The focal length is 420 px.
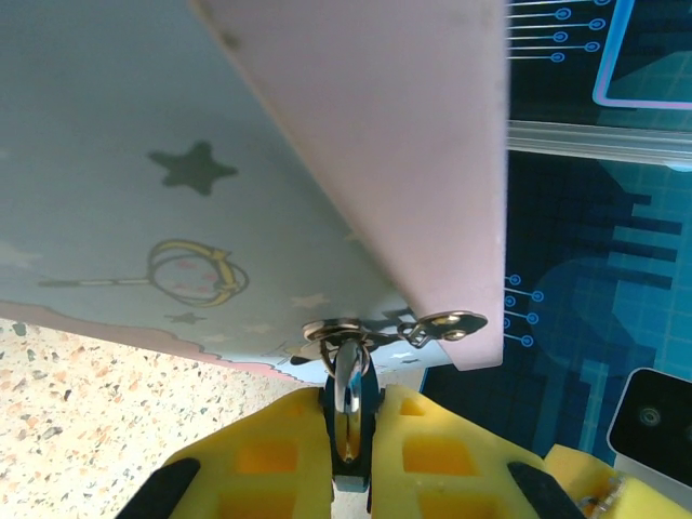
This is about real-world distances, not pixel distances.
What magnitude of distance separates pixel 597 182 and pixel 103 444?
763 mm

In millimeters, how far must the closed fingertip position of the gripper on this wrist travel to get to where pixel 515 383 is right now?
635

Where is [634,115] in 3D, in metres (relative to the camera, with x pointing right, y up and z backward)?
(0.438, 0.219, -0.633)

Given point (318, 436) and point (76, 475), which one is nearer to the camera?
point (318, 436)

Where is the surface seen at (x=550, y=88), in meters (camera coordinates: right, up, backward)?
(0.310, 0.259, -0.631)

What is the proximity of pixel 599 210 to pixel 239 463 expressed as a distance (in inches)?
29.75

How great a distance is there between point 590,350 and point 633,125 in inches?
14.13

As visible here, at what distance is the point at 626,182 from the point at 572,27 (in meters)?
0.28

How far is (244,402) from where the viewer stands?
225 mm

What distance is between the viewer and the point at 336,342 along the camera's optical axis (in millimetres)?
77

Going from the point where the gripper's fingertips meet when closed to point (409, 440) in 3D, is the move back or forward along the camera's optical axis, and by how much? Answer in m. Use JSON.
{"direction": "back", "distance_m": 0.024}

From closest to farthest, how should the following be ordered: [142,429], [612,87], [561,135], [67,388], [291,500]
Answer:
1. [291,500]
2. [67,388]
3. [142,429]
4. [612,87]
5. [561,135]

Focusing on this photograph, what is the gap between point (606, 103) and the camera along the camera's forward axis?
62.6 cm

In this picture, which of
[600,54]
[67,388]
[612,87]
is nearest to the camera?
[67,388]

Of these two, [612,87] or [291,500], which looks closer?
[291,500]

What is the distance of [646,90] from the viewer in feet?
1.91

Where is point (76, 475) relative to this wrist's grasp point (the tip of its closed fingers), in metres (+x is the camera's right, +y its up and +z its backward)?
(-0.094, -0.040, -0.050)

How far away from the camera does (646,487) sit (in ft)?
0.37

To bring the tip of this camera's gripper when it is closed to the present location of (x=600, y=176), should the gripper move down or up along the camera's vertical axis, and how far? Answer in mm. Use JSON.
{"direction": "up", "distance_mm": 170}

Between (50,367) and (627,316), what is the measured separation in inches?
28.01

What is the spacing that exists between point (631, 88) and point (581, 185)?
0.535 ft

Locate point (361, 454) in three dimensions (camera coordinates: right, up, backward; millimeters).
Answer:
(3, -34, -72)

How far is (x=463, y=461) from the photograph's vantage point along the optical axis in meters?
0.06

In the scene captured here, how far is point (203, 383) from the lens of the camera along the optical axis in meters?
0.19

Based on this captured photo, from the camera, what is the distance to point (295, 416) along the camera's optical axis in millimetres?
76

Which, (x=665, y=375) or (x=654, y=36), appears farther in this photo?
(x=654, y=36)

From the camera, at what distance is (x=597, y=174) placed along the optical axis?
693 mm
